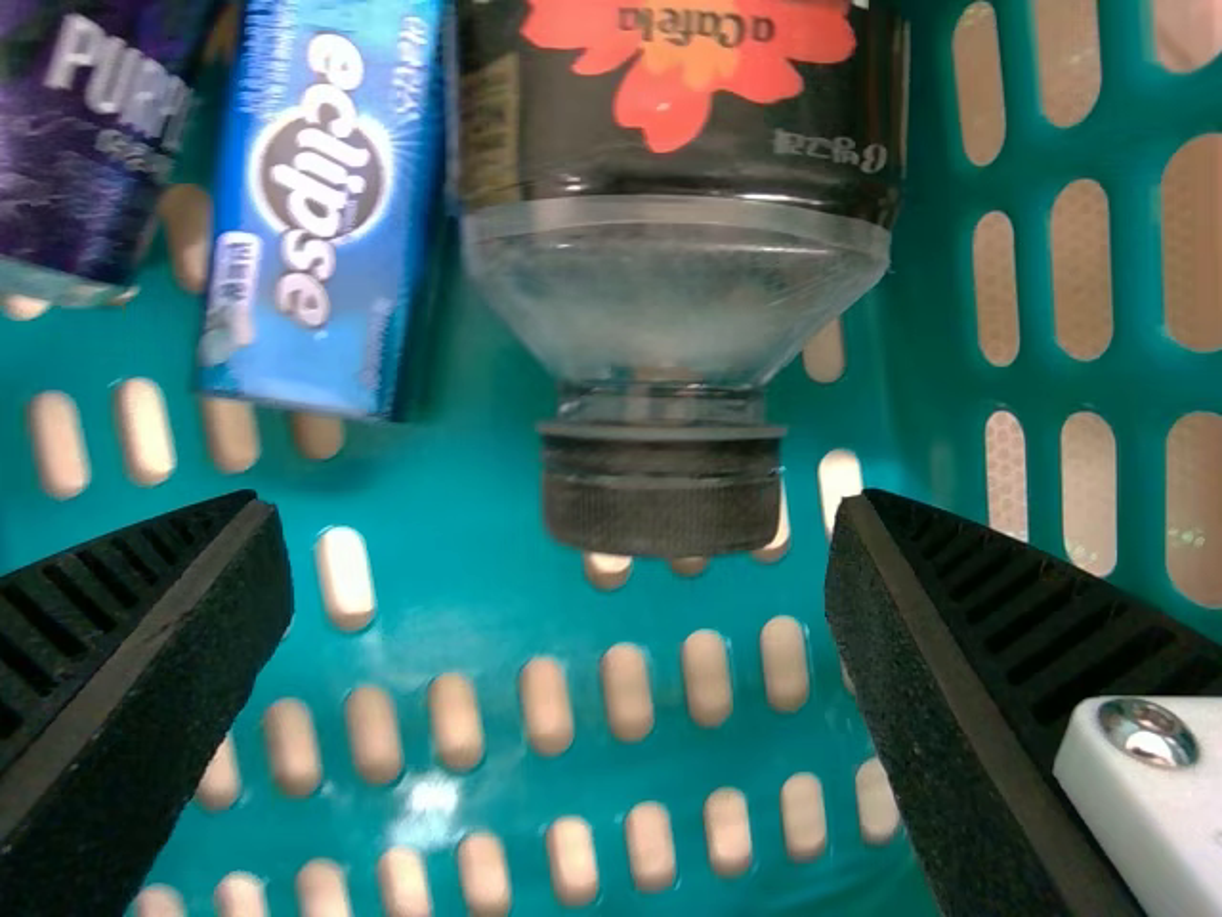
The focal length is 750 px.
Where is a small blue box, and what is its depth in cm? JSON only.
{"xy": [316, 190], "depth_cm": 12.8}
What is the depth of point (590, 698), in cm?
16.4
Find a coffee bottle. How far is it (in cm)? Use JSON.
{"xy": [680, 287], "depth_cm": 9.6}
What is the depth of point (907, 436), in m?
0.157
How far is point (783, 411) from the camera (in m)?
0.161
